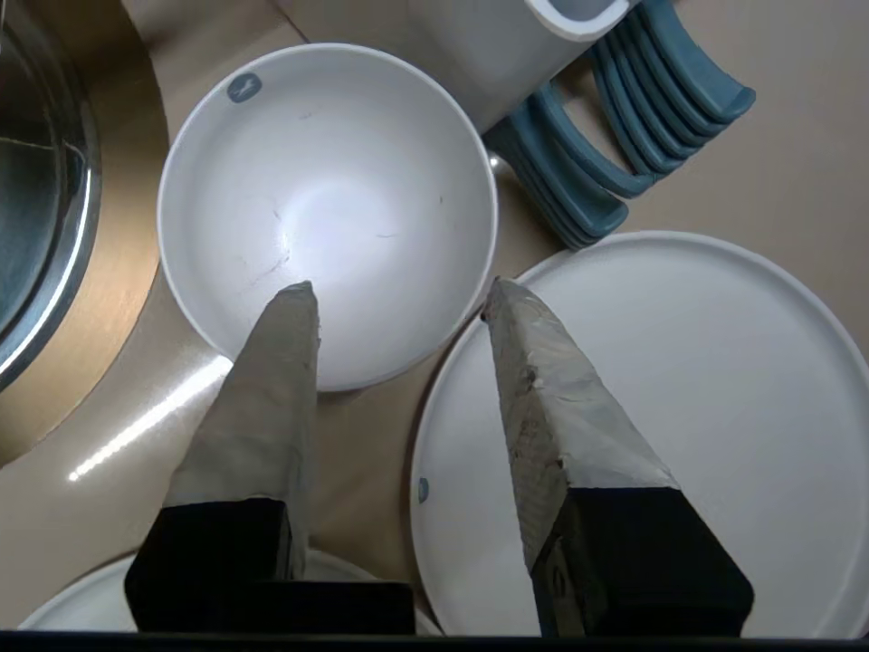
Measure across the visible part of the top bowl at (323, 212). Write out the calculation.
Real size ≈ 11.3 cm
Edges: (165, 168), (492, 261)
Size in pixels = √((492 − 165)² + (261 − 168)²) = 340 px
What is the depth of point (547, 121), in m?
0.212
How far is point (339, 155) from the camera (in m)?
0.222
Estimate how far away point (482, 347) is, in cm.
26.7
